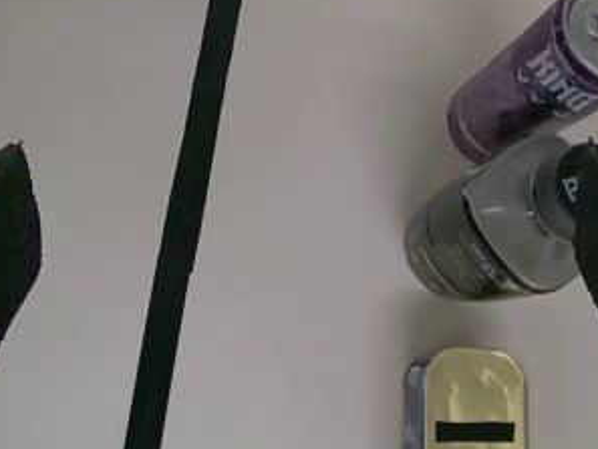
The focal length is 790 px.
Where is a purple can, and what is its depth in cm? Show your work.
Pixel: (596, 43)
Opposite edges: (520, 36), (587, 113)
Size in the image = √((587 - 520)² + (113 - 36)²) = 102 px
Physical size ≈ 5.1 cm
Depth = focal length · physical size / size in the image = 790 · 5.1 / 102 = 39.5 cm
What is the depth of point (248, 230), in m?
0.448
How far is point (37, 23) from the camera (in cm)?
45.4
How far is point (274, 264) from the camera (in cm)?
44.6
